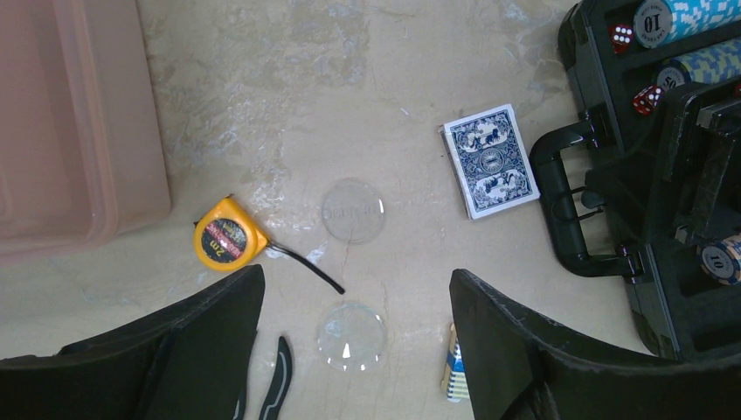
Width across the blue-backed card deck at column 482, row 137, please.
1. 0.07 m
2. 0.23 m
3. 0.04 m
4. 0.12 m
1. 0.07 m

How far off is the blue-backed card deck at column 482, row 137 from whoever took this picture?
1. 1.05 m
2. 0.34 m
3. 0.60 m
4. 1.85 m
2. 0.34 m

